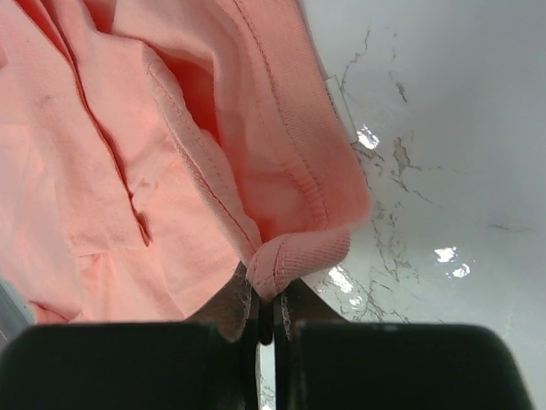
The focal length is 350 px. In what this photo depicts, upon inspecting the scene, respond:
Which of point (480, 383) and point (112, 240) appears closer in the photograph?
point (480, 383)

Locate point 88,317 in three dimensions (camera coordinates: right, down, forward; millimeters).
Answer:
(-192, 118, 358)

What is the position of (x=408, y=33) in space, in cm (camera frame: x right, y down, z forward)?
(4.1, -5.2, 10.5)

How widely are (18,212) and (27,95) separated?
22.8 cm

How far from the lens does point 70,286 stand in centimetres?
37.8

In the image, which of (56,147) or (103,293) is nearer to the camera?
(56,147)

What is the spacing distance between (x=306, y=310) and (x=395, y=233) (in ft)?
0.218

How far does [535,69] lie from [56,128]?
0.230m

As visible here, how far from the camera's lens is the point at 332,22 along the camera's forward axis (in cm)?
11.6

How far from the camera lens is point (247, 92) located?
139mm

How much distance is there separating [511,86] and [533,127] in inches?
0.51

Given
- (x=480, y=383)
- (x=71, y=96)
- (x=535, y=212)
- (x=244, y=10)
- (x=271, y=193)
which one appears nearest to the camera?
(x=480, y=383)

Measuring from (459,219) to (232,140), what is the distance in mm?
92

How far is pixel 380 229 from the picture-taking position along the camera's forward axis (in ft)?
0.453

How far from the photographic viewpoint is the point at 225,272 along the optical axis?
0.625ft

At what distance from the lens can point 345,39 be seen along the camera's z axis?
116mm

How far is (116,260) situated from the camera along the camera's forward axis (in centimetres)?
25.4

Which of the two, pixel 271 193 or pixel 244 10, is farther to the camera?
pixel 271 193

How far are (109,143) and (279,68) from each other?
0.394ft

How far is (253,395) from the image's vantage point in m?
0.062

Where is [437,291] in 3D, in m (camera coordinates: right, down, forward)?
(0.065, 0.034, 0.135)

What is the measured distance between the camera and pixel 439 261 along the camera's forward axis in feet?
0.425

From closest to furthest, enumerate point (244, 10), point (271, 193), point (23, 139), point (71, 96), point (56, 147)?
1. point (244, 10)
2. point (271, 193)
3. point (71, 96)
4. point (56, 147)
5. point (23, 139)
